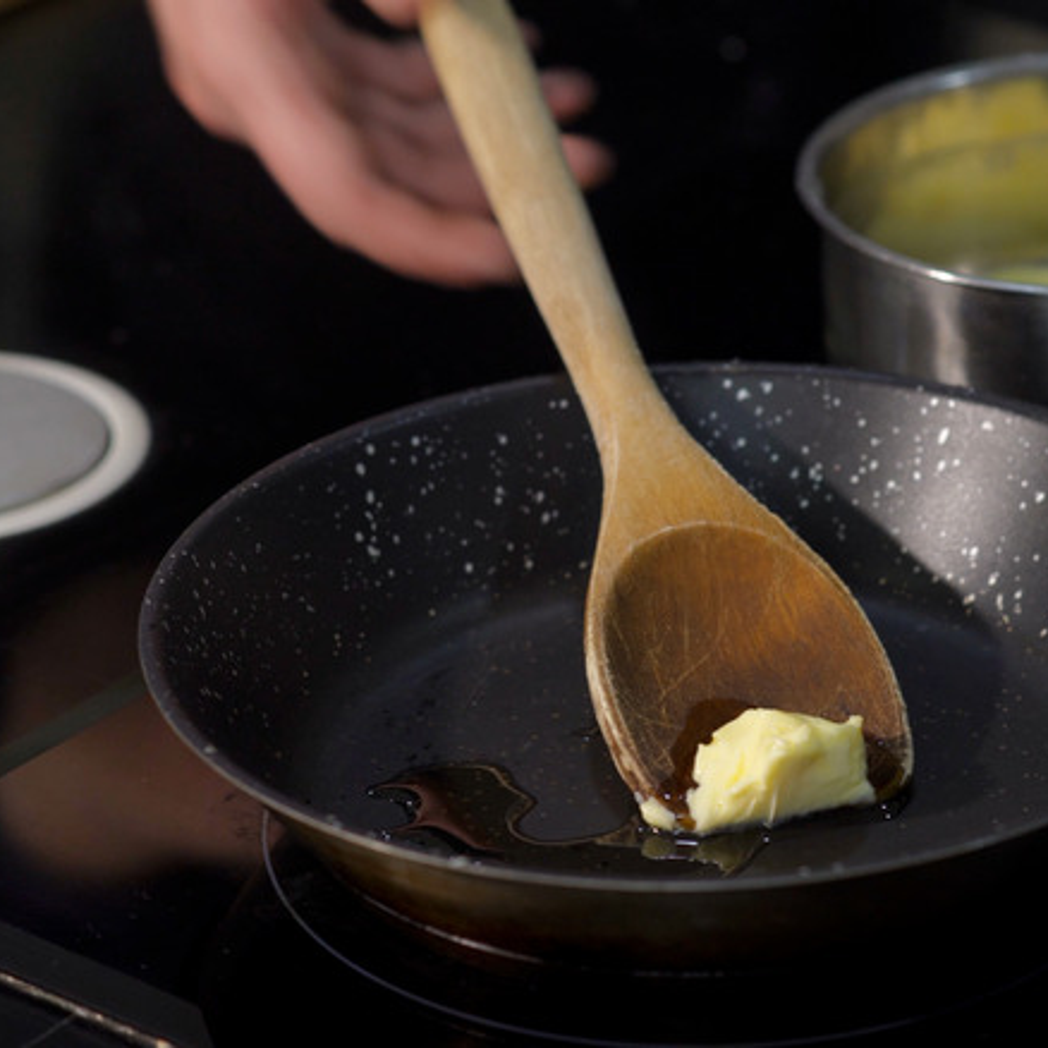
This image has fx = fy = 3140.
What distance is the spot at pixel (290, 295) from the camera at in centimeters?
96.9cm
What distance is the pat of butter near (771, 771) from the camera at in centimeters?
67.9cm
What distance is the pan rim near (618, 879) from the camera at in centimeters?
60.9cm
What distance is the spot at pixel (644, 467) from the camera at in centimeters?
75.2cm
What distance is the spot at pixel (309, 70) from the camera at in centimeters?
99.2cm
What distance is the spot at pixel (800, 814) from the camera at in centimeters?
69.0cm
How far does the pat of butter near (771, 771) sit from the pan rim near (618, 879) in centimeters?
7.7cm
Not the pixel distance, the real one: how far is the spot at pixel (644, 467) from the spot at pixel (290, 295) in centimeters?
25.3cm
